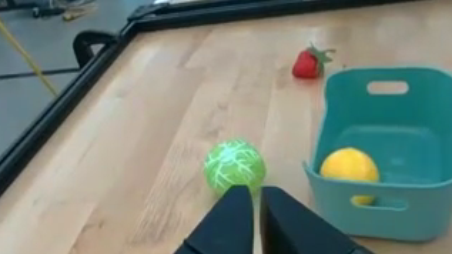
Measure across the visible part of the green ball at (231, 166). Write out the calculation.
True size ≈ 4.9 cm
Edges: (204, 171), (263, 162)
Apparent size = √((263 - 204)² + (171 - 162)²) = 60 px
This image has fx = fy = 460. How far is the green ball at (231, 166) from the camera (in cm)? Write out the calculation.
Distance = focal length · true size / apparent size = 460 · 4.9 / 60 = 37.6 cm
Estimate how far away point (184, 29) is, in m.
0.766
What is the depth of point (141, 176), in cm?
44.4
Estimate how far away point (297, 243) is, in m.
0.076
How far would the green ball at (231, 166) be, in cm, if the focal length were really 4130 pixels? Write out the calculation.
Distance = focal length · true size / apparent size = 4130 · 4.9 / 60 = 337.3 cm
